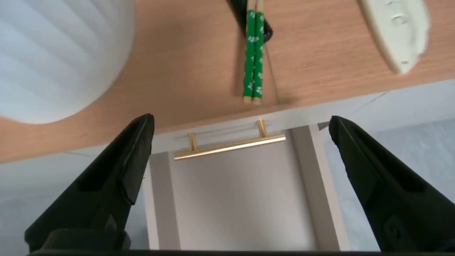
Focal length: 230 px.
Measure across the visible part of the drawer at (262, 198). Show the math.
Physical size ≈ 35.3 cm
Edges: (147, 220), (332, 186)
Size in pixels = √((332 - 147)² + (220 - 186)²) = 188 px
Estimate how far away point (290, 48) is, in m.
0.206
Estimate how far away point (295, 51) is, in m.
0.205
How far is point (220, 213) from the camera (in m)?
0.565
